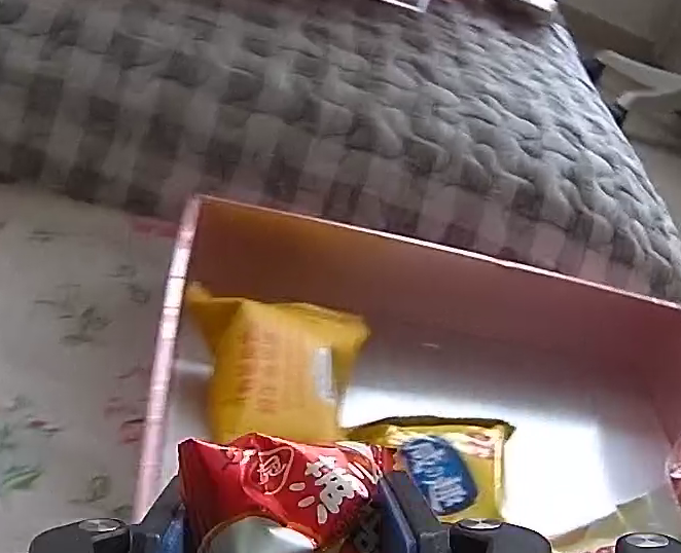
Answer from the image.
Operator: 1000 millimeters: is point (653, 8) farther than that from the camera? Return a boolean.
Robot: True
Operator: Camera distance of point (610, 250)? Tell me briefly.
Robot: From the viewpoint of this photo, point (610, 250) is 389 millimeters away.
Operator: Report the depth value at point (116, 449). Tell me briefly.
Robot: Seen from the camera, point (116, 449) lies at a depth of 253 millimeters.
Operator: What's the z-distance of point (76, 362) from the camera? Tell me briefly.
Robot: The range from the camera to point (76, 362) is 275 millimeters.
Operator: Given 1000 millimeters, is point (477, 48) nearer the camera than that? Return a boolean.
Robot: True
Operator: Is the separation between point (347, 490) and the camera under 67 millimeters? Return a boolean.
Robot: False
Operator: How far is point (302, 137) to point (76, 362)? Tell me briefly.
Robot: The distance of point (302, 137) from point (76, 362) is about 151 millimeters.
